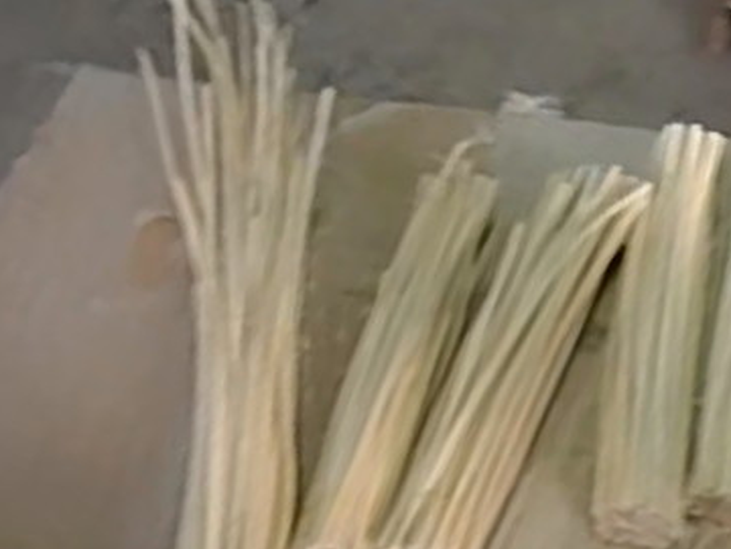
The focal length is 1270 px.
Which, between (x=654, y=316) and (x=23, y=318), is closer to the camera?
(x=654, y=316)

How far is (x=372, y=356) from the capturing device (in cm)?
90.8

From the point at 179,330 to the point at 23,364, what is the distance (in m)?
0.122

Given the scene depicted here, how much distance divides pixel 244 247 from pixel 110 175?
19.6cm

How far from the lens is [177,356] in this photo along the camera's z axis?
3.260 feet

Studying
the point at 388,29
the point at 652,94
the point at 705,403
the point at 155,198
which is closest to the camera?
the point at 705,403

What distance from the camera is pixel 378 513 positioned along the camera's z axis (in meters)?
0.824

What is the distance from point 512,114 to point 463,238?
204 mm

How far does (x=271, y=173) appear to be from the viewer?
1.054 metres

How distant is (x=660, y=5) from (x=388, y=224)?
1.425 metres

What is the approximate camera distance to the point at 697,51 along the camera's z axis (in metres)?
2.342

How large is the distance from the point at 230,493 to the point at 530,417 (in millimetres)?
219

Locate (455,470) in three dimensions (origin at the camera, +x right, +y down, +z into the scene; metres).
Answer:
(0.059, 0.129, 0.828)

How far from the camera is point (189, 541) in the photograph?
798 mm

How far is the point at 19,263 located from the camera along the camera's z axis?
3.555 feet

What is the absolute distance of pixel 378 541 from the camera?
0.811 metres

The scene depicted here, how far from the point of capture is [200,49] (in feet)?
4.038

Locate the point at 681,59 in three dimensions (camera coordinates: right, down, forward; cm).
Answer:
(58.6, -39.8, 234.8)

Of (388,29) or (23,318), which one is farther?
(388,29)

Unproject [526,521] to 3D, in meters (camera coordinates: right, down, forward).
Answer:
(0.110, 0.169, 0.861)

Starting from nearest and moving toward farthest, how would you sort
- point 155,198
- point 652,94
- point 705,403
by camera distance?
point 705,403, point 155,198, point 652,94

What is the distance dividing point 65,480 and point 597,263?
0.424 m
